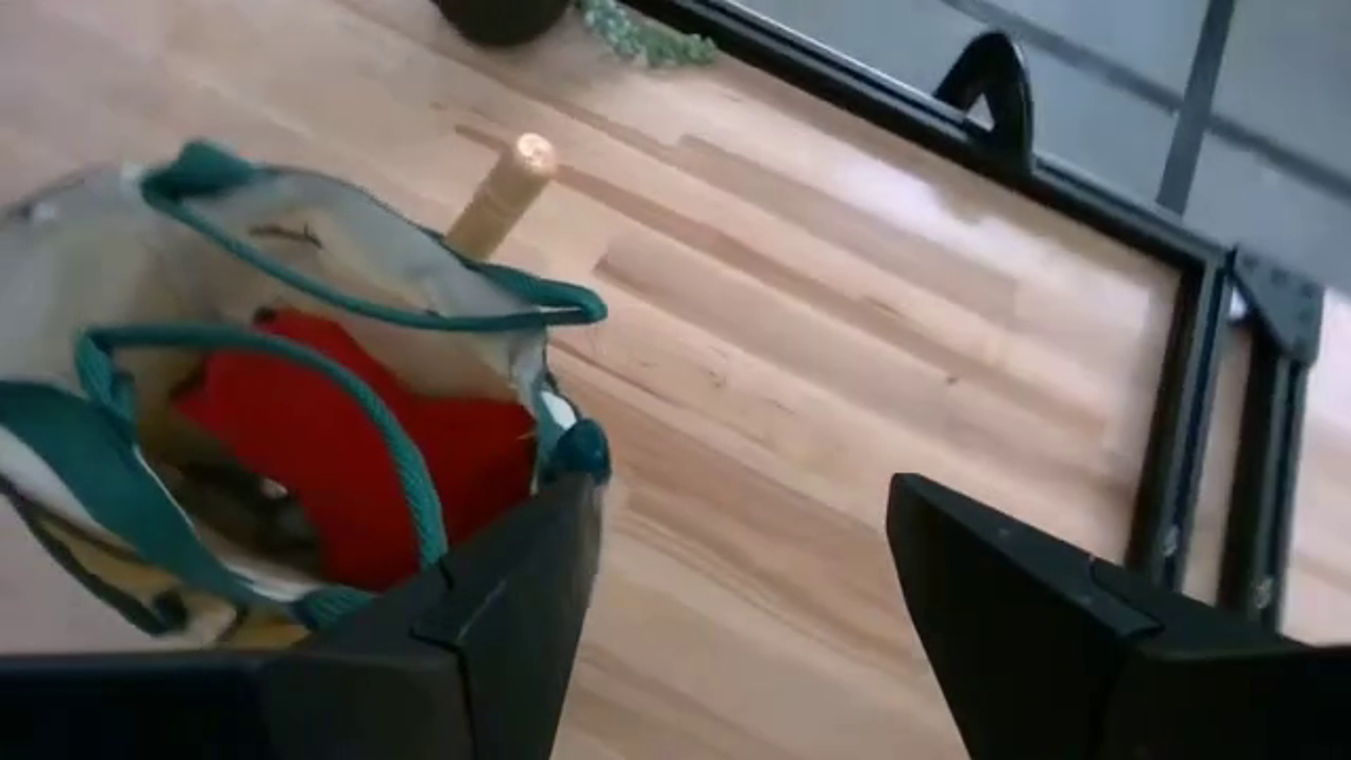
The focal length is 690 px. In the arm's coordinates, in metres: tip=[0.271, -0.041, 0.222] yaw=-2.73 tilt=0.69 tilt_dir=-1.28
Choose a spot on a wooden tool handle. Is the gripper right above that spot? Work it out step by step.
Wooden tool handle: pixel (503, 193)
Going straight down, the gripper lands at: (663, 576)
Error right in the picture ≈ -0.062 m
Error up in the picture ≈ 0.107 m
Picture right, in the arm's axes = (cos(yaw), sin(yaw)) = (cos(-2.73), sin(-2.73)) = (-0.916, -0.400)
Picture up, in the arm's axes = (-sin(yaw), cos(yaw)) = (0.400, -0.916)
Move = error right · picture right + error up · picture up = -0.062 · (-0.916, -0.400) + 0.107 · (0.400, -0.916) = (0.100, -0.073) m
Target = tip + move = (0.271, -0.041) + (0.100, -0.073) = (0.371, -0.114) m
Length of the move = √(0.100² + (-0.073)²) = 0.124 m
Lined up (within 0.02 m)? 0.124 ≥ 0.02, so no
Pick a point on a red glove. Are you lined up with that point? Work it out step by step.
Red glove: pixel (340, 452)
Going straight down, the gripper lands at: (663, 576)
Error right in the picture ≈ -0.129 m
Error up in the picture ≈ 0.039 m
Picture right, in the arm's axes = (cos(yaw), sin(yaw)) = (cos(-2.73), sin(-2.73)) = (-0.916, -0.400)
Picture up, in the arm's axes = (-sin(yaw), cos(yaw)) = (0.400, -0.916)
Move = error right · picture right + error up · picture up = -0.129 · (-0.916, -0.400) + 0.039 · (0.400, -0.916) = (0.134, 0.016) m
Target = tip + move = (0.271, -0.041) + (0.134, 0.016) = (0.405, -0.025) m
Length of the move = √(0.134² + 0.016²) = 0.135 m
Lined up (within 0.02 m)? 0.135 ≥ 0.02, so no
